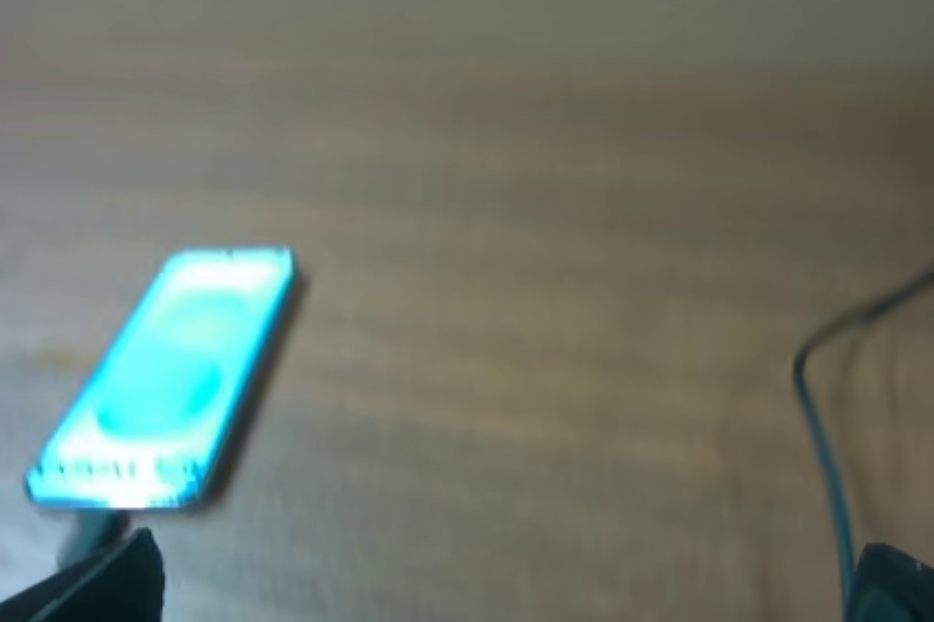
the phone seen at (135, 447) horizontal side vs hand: left
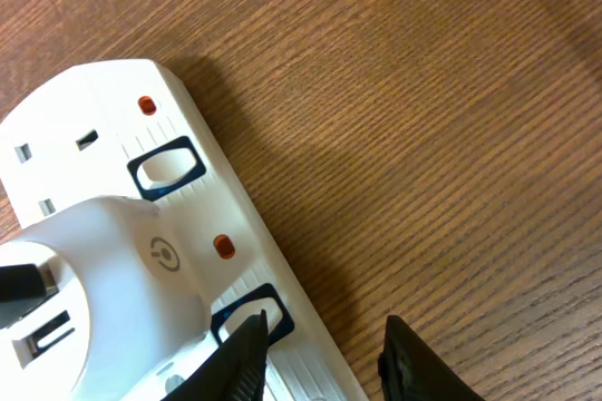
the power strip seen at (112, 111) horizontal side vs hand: left
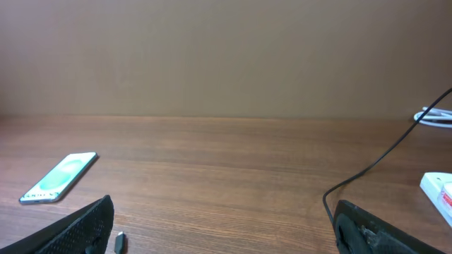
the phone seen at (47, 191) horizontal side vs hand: left
